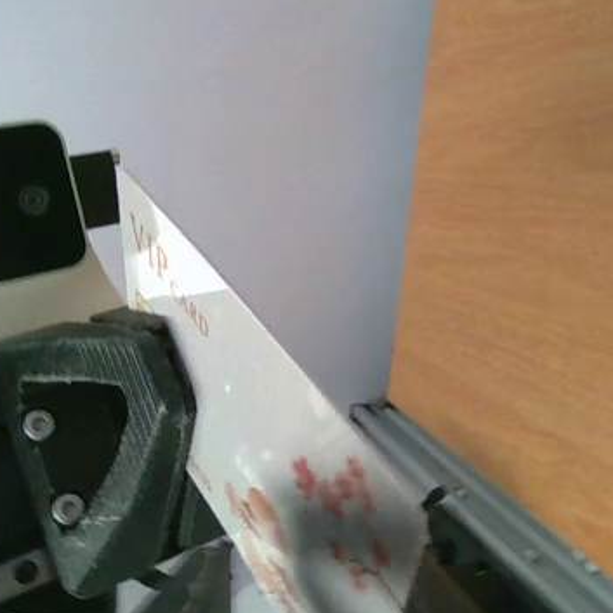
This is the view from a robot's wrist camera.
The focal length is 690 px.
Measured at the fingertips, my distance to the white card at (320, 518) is 0.014 m.
